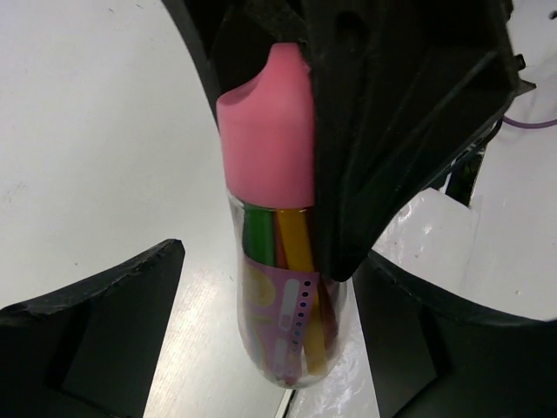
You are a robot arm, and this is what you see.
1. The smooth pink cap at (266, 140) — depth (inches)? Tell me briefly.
Roughly 3.8 inches from the viewpoint.
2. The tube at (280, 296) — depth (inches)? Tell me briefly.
Roughly 4.8 inches from the viewpoint.
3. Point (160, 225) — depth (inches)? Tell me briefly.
Roughly 16.0 inches from the viewpoint.
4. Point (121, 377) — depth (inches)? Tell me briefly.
Roughly 3.8 inches from the viewpoint.
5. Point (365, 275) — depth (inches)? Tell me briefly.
Roughly 4.8 inches from the viewpoint.
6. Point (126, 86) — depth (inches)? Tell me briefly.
Roughly 17.0 inches from the viewpoint.
